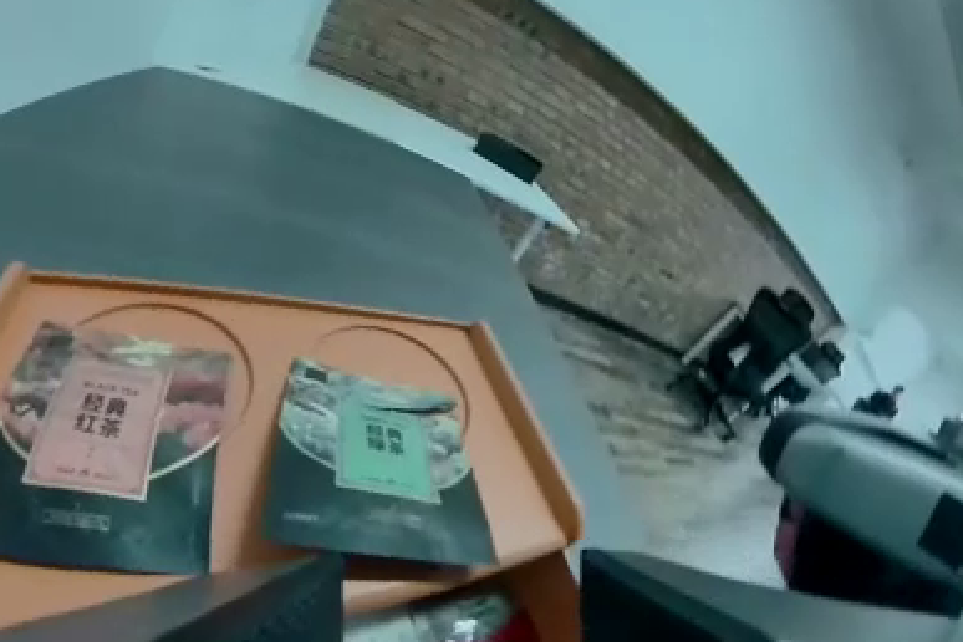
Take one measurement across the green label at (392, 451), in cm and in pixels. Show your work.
Actual span ≈ 3.5 cm
Edge pixels: (338, 442), (429, 458)
Apparent span = √((429 - 338)² + (458 - 442)²) = 92 px
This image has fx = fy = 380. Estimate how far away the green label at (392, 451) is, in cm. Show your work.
Distance from the camera = focal length × actual span / apparent span = 380 × 3.5 / 92 = 14.5 cm
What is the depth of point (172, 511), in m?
0.090
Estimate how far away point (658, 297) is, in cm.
234.7
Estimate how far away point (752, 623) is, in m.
0.041
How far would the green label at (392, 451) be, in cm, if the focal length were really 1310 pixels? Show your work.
Distance from the camera = focal length × actual span / apparent span = 1310 × 3.5 / 92 = 49.8 cm
